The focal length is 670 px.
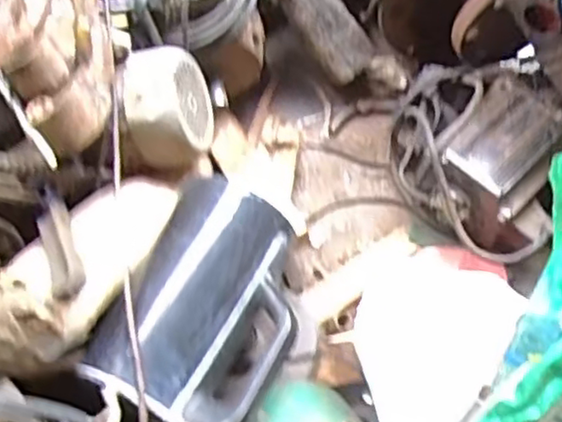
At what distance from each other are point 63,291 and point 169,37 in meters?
0.43

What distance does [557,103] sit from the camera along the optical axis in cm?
86.1

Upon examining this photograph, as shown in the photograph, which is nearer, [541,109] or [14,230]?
[14,230]

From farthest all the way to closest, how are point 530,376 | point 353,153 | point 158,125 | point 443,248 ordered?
point 353,153 > point 443,248 > point 158,125 > point 530,376

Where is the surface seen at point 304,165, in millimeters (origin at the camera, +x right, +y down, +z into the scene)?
(35, -66, 972)

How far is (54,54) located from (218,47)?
0.23m

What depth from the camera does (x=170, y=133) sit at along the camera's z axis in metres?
0.80

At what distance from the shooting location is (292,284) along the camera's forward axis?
89.6cm

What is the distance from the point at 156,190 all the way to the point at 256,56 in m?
0.26

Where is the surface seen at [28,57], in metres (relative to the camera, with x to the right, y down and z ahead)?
(-0.277, -0.168, 0.730)

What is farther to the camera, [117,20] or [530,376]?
[117,20]

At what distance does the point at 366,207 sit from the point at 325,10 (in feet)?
0.92

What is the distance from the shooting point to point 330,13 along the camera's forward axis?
0.94 metres

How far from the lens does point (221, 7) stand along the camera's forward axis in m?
0.87

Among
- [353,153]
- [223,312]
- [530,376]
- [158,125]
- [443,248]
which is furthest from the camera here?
[353,153]

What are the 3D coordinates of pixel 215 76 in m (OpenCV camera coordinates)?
(-0.091, -0.186, 0.923)

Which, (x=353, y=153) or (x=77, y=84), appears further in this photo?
(x=353, y=153)

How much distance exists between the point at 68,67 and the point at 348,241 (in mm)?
428

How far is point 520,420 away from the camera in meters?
0.60

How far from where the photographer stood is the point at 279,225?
719 millimetres

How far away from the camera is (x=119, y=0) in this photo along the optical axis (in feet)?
2.73

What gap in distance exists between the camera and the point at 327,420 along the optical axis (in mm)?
663

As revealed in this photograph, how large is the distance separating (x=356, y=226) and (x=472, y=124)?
20.8 centimetres
